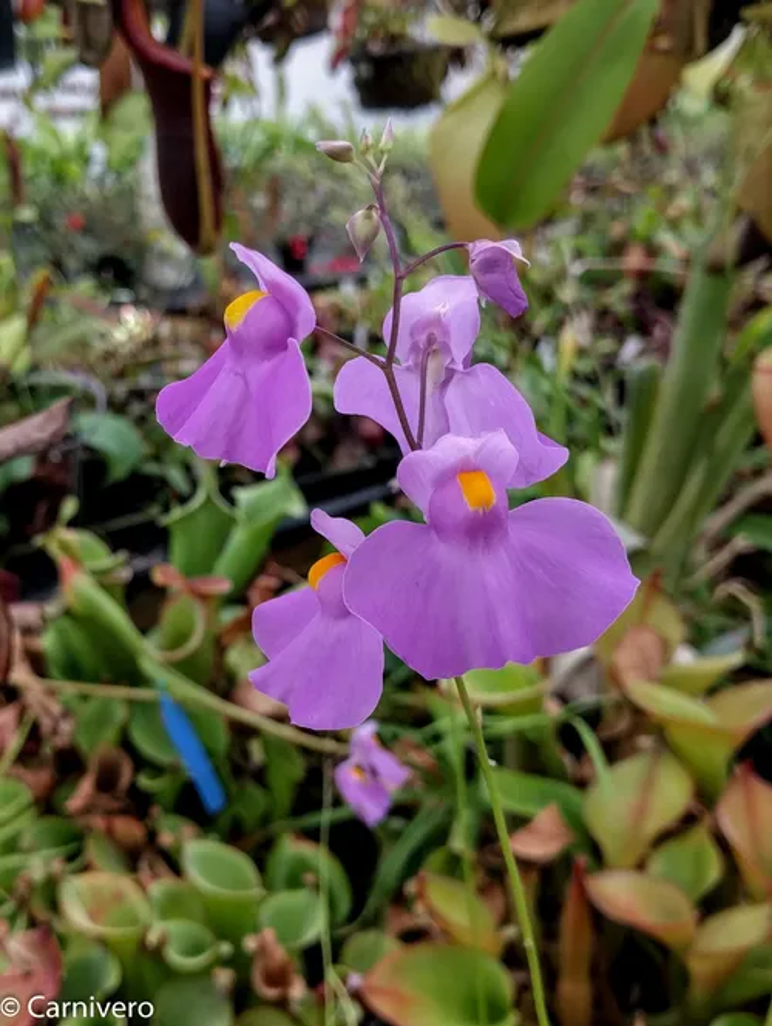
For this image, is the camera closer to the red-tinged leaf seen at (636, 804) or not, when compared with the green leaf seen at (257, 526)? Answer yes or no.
yes
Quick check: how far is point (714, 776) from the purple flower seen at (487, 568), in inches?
5.0 inches
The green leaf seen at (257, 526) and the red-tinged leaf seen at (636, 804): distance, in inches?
4.8 inches
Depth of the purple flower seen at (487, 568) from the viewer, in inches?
7.3 inches
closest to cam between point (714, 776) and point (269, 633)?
point (269, 633)
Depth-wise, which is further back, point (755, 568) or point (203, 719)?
point (755, 568)
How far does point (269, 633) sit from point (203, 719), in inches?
4.6 inches
